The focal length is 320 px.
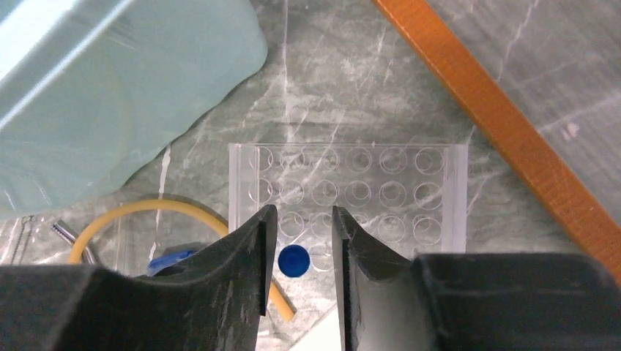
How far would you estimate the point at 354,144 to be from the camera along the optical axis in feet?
0.69

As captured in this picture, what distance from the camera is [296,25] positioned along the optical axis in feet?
0.71

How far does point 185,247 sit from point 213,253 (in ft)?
0.53

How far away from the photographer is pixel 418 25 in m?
0.18

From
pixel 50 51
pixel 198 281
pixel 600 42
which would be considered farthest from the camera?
pixel 600 42

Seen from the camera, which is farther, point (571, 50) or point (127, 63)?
point (571, 50)

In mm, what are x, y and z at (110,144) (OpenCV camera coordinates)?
(-107, -15, 165)

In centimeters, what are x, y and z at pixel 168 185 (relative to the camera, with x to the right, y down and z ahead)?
(-11.0, 0.8, 23.6)

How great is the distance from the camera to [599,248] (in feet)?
0.54

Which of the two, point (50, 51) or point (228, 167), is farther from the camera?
point (228, 167)

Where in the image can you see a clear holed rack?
(381, 190)

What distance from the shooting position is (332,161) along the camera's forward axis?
0.696 ft

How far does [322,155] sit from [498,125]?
0.343 feet

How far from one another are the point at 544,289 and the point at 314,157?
186 millimetres

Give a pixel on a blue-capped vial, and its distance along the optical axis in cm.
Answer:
[293,261], 14.4 cm

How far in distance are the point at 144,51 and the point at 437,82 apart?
16.3cm

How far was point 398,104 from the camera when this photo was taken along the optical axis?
204mm

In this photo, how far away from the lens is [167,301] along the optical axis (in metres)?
0.05

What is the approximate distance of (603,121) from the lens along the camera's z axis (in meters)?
0.18
